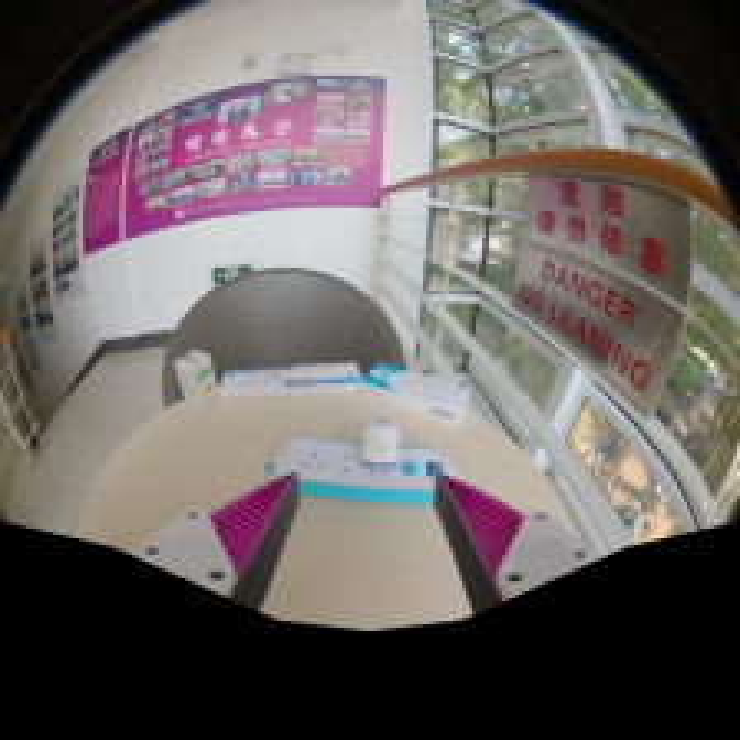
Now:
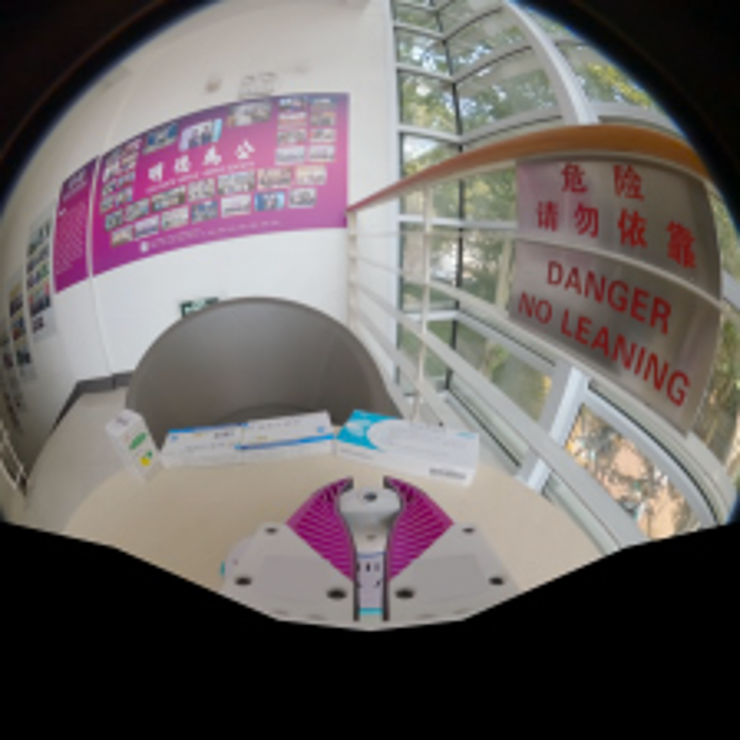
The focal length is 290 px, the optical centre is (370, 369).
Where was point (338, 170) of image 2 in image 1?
[373, 152]
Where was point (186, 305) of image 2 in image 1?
[219, 271]
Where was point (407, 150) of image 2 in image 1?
[442, 136]
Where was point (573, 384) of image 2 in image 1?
[576, 379]
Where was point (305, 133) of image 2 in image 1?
[342, 115]
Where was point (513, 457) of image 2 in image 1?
[517, 440]
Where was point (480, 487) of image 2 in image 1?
[466, 427]
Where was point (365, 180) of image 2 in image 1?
[398, 163]
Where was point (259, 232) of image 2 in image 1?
[294, 207]
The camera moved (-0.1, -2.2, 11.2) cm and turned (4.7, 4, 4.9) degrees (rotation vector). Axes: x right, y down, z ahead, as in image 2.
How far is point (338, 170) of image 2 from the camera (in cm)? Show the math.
In image 1: (373, 152)
Lens distortion: too large to triangulate
Estimated depth ~ 166.1 cm
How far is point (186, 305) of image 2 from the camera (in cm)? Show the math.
In image 1: (219, 271)
Lens distortion: too large to triangulate
Estimated depth ~ 178.7 cm
